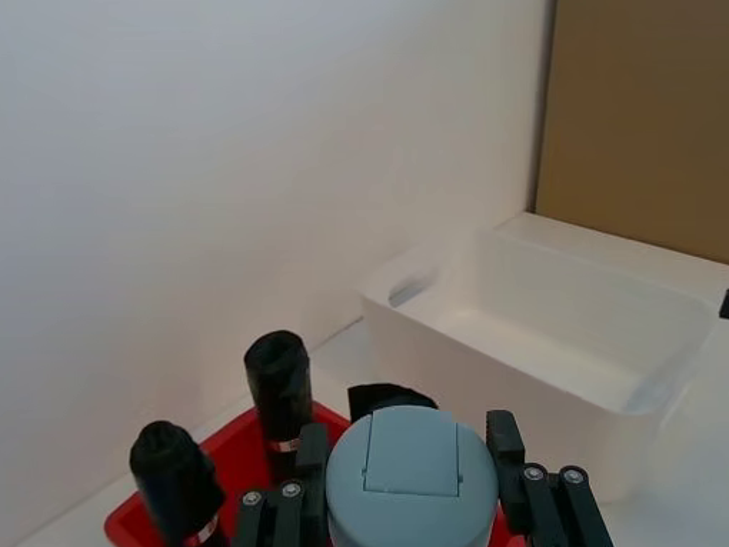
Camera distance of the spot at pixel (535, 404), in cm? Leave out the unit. 44.0
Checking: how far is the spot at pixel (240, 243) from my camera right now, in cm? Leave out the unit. 53.7
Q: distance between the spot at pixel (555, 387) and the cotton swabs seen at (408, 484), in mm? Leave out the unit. 289
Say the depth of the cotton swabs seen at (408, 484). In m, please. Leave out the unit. 0.160
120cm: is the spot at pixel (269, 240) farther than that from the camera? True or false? False
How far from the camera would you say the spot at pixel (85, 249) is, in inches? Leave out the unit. 16.8
